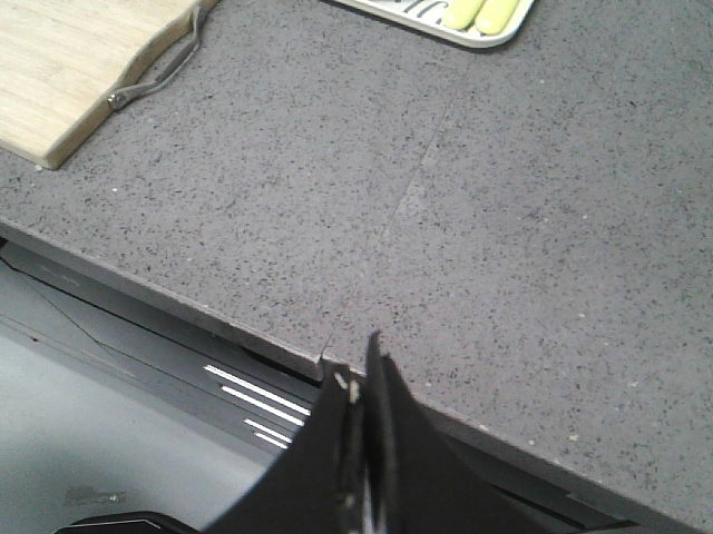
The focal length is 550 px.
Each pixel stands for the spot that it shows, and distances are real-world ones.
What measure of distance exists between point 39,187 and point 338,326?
0.224m

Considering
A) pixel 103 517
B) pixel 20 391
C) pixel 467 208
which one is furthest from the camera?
pixel 20 391

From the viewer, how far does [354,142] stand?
390 mm

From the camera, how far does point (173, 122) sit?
39.9cm

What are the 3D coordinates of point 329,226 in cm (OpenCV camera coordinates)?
(-1.5, -1.8, 35.5)

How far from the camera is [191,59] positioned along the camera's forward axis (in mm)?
431

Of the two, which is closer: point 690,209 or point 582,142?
point 690,209

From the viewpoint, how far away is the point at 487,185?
37.2 cm

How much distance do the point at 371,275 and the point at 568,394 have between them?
0.424 ft

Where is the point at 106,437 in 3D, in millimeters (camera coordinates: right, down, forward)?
(-495, 369, 1110)

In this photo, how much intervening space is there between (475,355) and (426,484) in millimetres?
252

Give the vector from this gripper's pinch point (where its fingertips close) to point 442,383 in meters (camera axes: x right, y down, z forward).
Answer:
(0.047, 0.040, 0.189)

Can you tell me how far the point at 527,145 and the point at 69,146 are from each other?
1.042ft

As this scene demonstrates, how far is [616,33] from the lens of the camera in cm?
44.8

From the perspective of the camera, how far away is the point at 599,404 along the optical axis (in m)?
0.300

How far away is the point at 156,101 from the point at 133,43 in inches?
1.97

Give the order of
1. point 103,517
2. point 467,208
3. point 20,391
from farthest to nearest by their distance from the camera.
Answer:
point 20,391 → point 103,517 → point 467,208

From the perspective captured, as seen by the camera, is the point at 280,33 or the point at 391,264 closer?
the point at 391,264

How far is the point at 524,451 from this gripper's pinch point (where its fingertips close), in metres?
0.205

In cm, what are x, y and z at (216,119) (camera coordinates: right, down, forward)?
(-9.9, -9.8, 40.0)

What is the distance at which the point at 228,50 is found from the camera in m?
0.437

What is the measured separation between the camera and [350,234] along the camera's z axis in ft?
1.155

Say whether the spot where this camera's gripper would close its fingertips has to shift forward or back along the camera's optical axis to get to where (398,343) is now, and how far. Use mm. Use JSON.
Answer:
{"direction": "forward", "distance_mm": 200}

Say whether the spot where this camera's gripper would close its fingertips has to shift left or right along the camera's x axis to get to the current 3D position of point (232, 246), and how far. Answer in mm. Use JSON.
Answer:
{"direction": "left", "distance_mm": 79}

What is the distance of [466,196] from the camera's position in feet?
1.206

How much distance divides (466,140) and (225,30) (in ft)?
0.712
